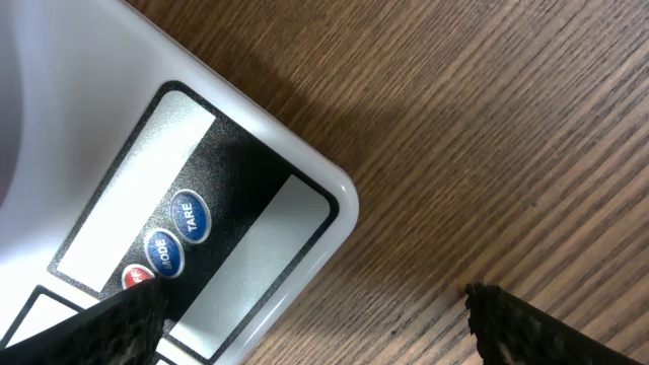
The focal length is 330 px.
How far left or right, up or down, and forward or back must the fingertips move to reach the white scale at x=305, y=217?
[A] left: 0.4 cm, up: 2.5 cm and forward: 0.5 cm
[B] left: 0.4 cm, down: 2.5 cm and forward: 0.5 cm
[A] left: 0.4 cm, up: 2.5 cm and forward: 0.5 cm
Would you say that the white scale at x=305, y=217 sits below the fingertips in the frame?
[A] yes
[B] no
[B] no
